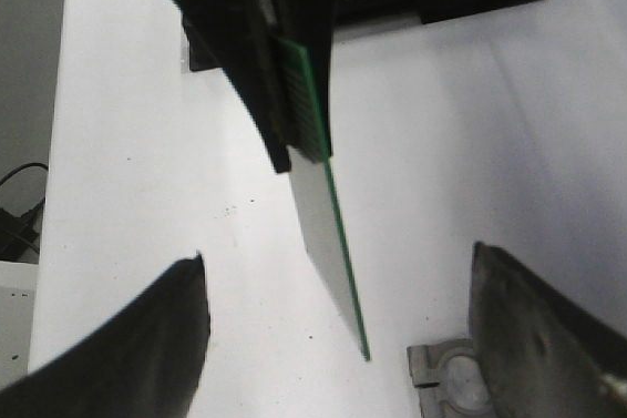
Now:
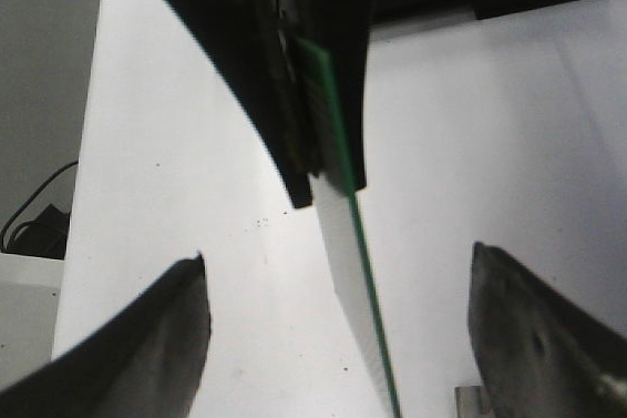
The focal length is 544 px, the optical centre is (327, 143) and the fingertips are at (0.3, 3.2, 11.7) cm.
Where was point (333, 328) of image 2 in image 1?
[299, 302]
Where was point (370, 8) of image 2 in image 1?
[333, 12]
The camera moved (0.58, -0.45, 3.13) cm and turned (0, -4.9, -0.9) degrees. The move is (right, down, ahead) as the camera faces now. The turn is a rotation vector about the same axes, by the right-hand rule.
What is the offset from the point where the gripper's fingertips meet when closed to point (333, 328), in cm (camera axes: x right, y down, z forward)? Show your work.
Match in image 1: (299, 302)
Lens distortion: small
Corrected for the turn = (299, 302) rotated by (0, 4.9, 0.9) degrees = (343, 302)
Disparity in y = 302 - 328 = -26 px
Pixels from centre = 302 - 143 = 159 px
Depth = (focal length × move down - pixels from centre × move ahead) / disparity = (544 × (-0.45) - 159 × 3.13) / (-26) = (-244.8 - 497.67) / (-26) = -742.47 / (-26) = 28.6 cm
Right of the camera = (x - centre x) × depth / focal length = (333 - 327) × 28.6 / 544 = 0.3 cm
Down from the camera = (y - centre y) × depth / focal length = (328 - 143) × 28.6 / 544 = 9.7 cm
Offset = (right, down, depth) - fingertips = (0.3, 9.7, 28.6) - (0.3, 3.2, 11.7) = (0.0, 6.5, 16.9) cm
Between the fingers? no
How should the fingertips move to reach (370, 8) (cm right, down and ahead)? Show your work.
Match in image 1: (333, 12)
Lens distortion: small, but the shift is too small to rely on once the turn is undone
Depth ≈ 9.8 cm
Right of the camera = (x - centre x) × depth / focal length = (370 - 327) × 9.8 / 544 = 0.8 cm
Down from the camera = (y - centre y) × depth / focal length = (8 - 143) × 9.8 / 544 = -2.4 cm
Offset = (right, down, depth) - fingertips = (0.8, -2.4, 9.8) - (0.3, 3.2, 11.7) = (0.5, -5.6, -1.9) cm
Between the fingers? no
